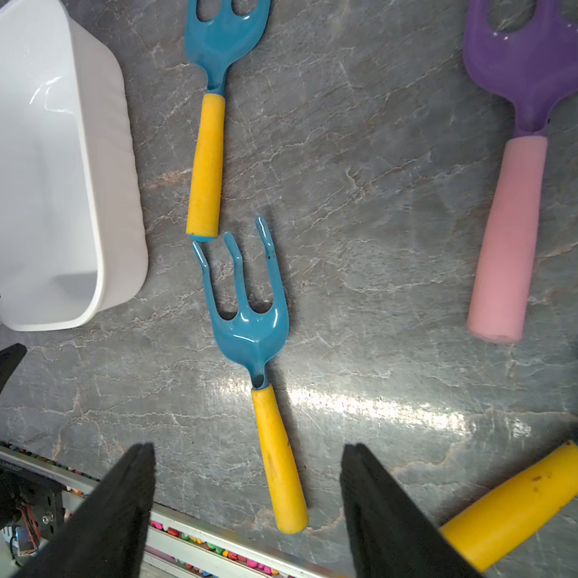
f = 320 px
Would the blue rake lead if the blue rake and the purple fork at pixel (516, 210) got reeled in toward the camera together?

no

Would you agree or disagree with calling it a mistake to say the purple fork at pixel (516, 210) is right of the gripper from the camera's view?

disagree

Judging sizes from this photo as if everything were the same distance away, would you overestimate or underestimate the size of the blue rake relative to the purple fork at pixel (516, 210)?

underestimate

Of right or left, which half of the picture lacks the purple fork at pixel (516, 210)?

left

